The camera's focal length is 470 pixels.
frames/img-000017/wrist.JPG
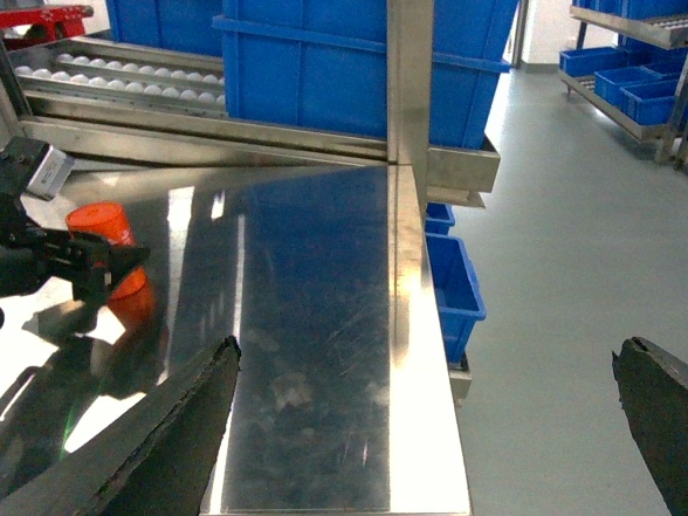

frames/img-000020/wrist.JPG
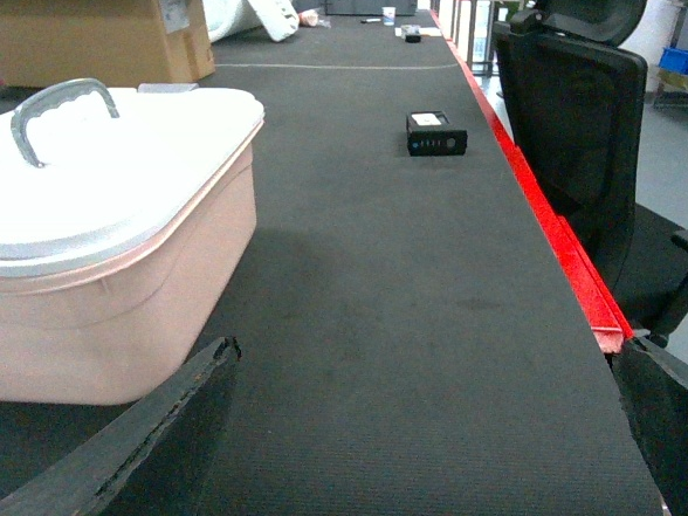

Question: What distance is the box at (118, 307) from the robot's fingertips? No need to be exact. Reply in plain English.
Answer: Measured at the fingertips, my distance to the box at (118, 307) is 0.25 m.

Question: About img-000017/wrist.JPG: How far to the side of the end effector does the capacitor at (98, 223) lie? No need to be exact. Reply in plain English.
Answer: Measured left/right from the fingertips, the capacitor at (98, 223) sits 0.27 m to the left.

